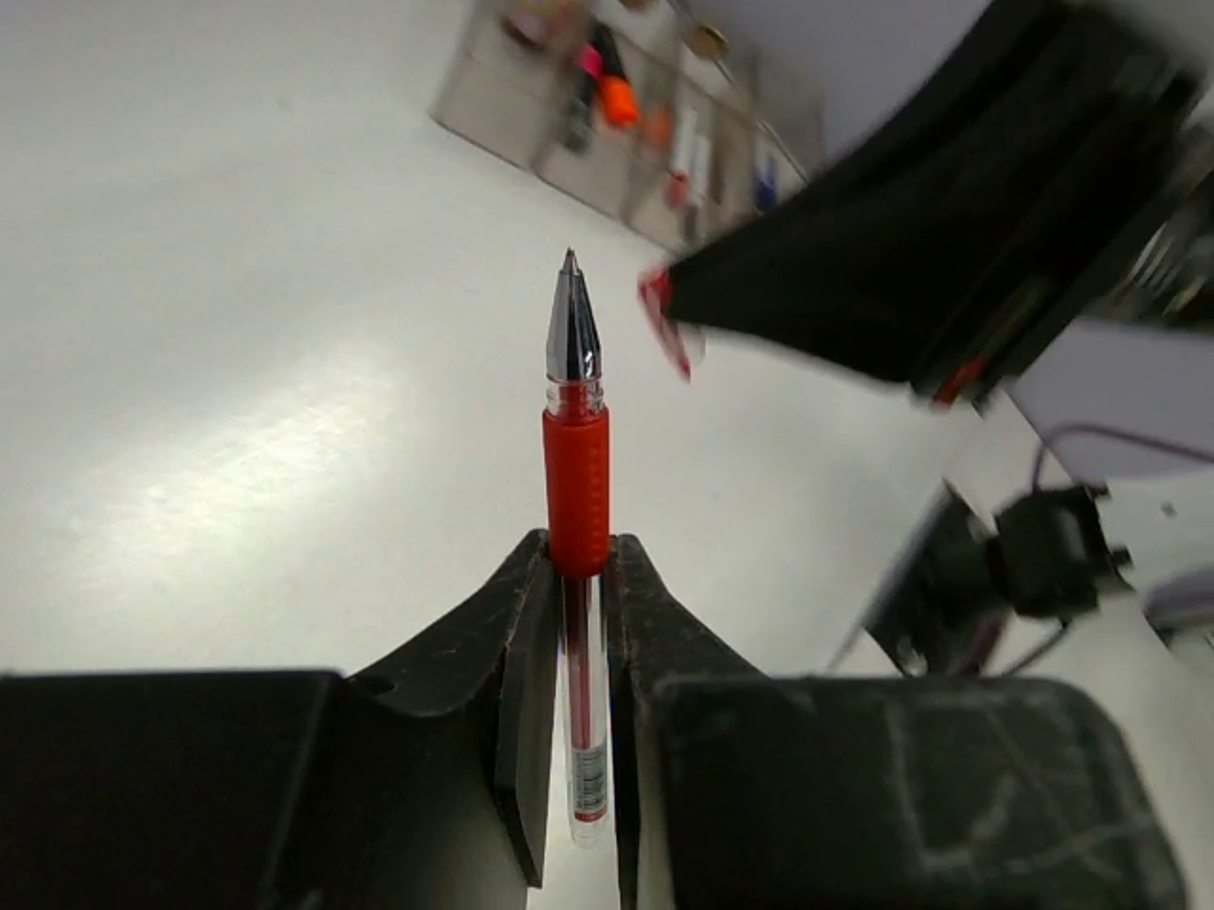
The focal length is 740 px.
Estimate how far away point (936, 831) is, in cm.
3.0
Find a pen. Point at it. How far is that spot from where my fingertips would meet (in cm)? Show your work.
Where the fingertips would meet: pixel (583, 546), depth ≈ 14.9 cm
Pen: pixel (575, 416), depth ≈ 11.3 cm
Forward = object depth - fingertip depth = 11.3 - 14.9 = -3.6 cm
Right of the fingertips ≈ 0.0 cm
Down from the fingertips ≈ -2.4 cm
Distance = sqrt(forward^2 + right^2 + down^2) = sqrt((-3.6)^2 + 0.0^2 + (-2.4)^2) = 4.3 cm
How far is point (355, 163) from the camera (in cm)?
46.1
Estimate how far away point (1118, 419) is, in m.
0.732
